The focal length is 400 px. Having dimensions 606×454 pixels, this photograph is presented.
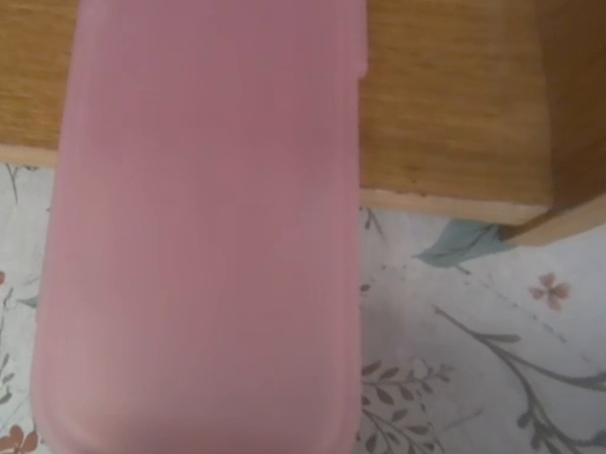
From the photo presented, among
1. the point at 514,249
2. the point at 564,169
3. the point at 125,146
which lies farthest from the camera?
the point at 514,249

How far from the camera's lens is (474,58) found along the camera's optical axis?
5.68 inches

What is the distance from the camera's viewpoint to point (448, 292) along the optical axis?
0.143 metres

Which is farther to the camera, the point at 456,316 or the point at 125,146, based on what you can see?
the point at 456,316

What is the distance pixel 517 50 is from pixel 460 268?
6.3cm

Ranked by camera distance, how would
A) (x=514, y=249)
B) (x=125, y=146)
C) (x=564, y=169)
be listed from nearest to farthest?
1. (x=125, y=146)
2. (x=564, y=169)
3. (x=514, y=249)

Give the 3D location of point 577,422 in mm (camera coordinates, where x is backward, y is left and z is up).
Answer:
(-137, -76, -54)

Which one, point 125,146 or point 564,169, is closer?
point 125,146

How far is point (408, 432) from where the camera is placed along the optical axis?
0.411 feet

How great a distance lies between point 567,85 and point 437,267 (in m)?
0.055

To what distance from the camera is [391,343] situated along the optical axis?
0.134 metres

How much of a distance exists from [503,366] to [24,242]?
15.8cm

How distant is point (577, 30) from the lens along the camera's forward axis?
0.135 meters

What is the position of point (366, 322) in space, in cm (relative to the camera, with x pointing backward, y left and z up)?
(-13.4, -1.8, -2.9)

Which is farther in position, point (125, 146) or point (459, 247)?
point (459, 247)

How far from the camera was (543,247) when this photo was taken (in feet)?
0.509

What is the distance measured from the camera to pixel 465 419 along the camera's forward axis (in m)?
0.130

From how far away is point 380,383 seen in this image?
12.9 cm

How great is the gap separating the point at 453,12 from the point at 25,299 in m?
0.161

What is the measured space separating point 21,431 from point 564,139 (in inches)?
6.82

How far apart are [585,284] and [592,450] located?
0.046 m

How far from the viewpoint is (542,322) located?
0.479ft

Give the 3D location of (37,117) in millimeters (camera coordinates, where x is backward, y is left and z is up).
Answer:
(-114, 83, 33)
